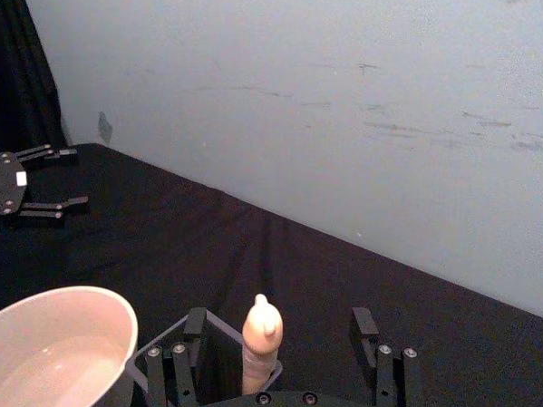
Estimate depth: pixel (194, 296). The depth is 38.5 cm.
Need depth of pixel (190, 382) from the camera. It's about 11.7 cm away.
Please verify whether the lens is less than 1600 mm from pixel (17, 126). yes
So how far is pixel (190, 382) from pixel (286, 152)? About 39.8 cm, straight-line.
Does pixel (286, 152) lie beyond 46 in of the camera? no
